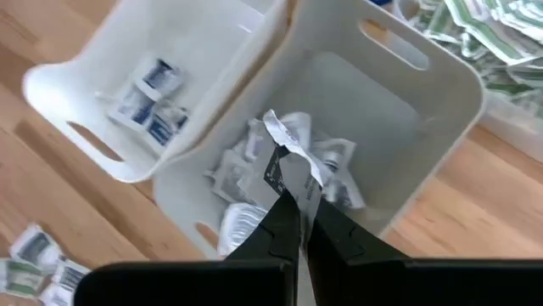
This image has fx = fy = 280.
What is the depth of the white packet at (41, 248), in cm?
28.0
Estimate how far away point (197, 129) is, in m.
0.198
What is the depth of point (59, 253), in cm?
27.4
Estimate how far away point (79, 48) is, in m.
0.308
